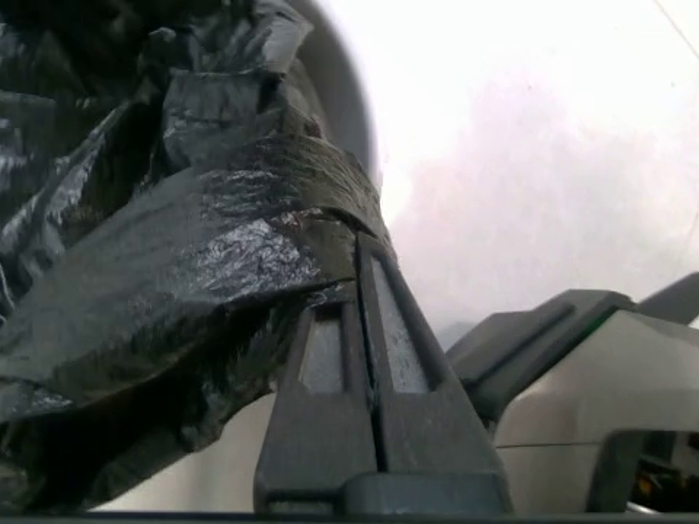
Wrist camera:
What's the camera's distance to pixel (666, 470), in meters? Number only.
0.519

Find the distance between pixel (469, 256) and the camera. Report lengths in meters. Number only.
0.563

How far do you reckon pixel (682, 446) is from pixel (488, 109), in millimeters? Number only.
389

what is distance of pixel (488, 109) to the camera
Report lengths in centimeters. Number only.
57.7

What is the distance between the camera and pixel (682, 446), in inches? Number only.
17.0

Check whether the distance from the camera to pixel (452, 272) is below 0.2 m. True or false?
False

